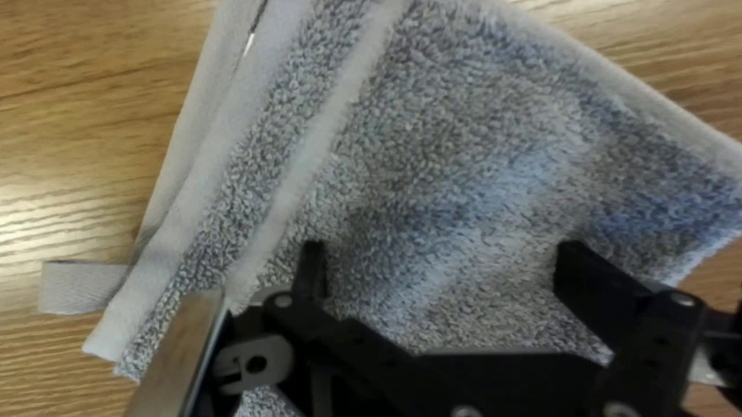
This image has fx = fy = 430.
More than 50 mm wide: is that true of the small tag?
no

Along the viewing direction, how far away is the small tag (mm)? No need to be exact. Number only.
171

